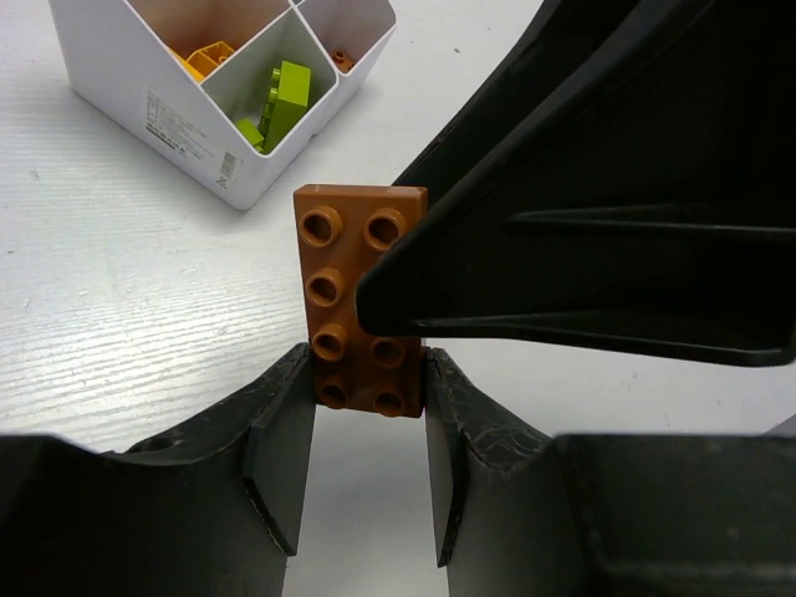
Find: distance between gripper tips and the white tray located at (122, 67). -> 9.6 inches
